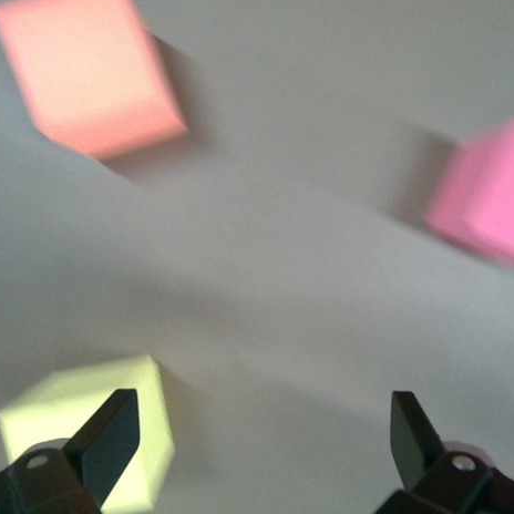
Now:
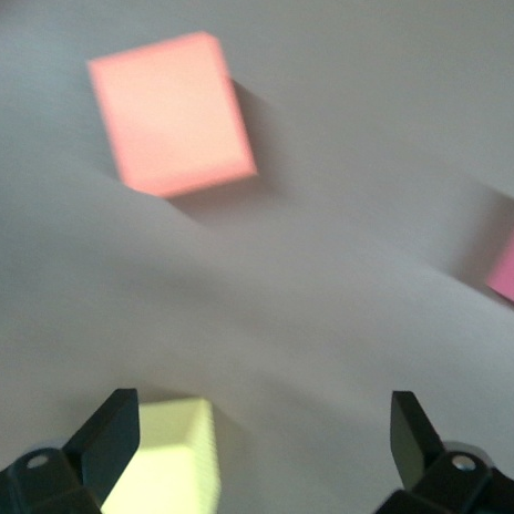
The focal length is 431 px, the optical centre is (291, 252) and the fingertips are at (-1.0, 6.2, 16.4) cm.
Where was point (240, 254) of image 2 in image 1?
[178, 211]
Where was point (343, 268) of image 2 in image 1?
[283, 218]
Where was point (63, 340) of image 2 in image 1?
[5, 309]
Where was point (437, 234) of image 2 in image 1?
[371, 175]
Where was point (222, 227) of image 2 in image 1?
[157, 185]
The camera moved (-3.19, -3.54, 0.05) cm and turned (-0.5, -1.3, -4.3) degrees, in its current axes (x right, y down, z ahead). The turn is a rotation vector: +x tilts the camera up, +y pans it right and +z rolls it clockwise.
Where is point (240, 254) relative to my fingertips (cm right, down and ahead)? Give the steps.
In image 1: (178, 211)
Lens distortion: small
Without the rotation = (178, 211) rotated by (0.5, 1.3, 4.3) degrees = (192, 199)
Parallax in y = 199 − 254 = -55 px
Pixels from centre = 199 − 252 = -53 px
Depth = (focal length × move down − pixels from centre × move ahead) / parallax = (431 × (-3.54) − (-53) × 0.05) / (-55) = (-1525.74 − (-2.65)) / (-55) = -1523.09 / (-55) = 27.7 cm
Right of the camera = (x − centre x) × depth / focal length = (240 − 291) × 27.7 / 431 = -3.3 cm
Down from the camera = (y − centre y) × depth / focal length = (254 − 252) × 27.7 / 431 = 0.1 cm
From the fingertips = (right, down, depth) − fingertips = (-3.3, 0.1, 27.7) − (-1.0, 6.2, 16.4) = (-2.3, -6.1, 11.3) cm
Between the fingers? no
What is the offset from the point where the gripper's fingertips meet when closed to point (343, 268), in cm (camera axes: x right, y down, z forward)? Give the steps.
In image 1: (283, 218)
Lens distortion: small
Without the rotation = (283, 218) rotated by (0.5, 1.3, 4.3) degrees = (295, 214)
Parallax in y = 214 − 268 = -54 px
Pixels from centre = 214 − 252 = -38 px
Depth = (focal length × move down − pixels from centre × move ahead) / parallax = (431 × (-3.54) − (-38) × 0.05) / (-54) = (-1525.74 − (-1.9)) / (-54) = -1523.84 / (-54) = 28.2 cm
Right of the camera = (x − centre x) × depth / focal length = (343 − 291) × 28.2 / 431 = 3.4 cm
Down from the camera = (y − centre y) × depth / focal length = (268 − 252) × 28.2 / 431 = 1.0 cm
From the fingertips = (right, down, depth) − fingertips = (3.4, 1.0, 28.2) − (-1.0, 6.2, 16.4) = (4.4, -5.2, 11.8) cm
Between the fingers? no
